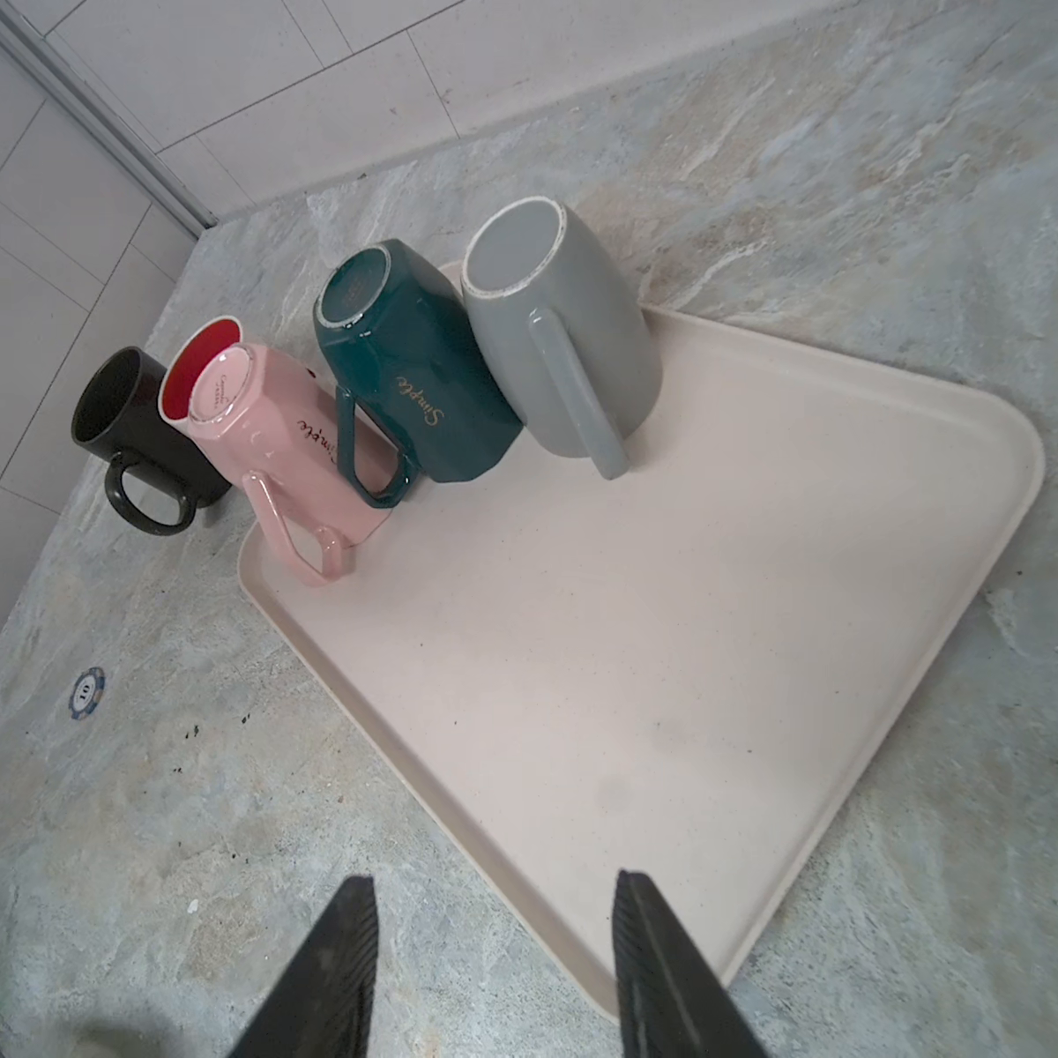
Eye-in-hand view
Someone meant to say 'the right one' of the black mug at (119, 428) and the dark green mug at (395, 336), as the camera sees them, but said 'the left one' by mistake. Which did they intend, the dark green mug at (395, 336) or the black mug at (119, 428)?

The dark green mug

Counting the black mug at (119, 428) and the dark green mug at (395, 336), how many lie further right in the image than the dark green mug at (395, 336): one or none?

None

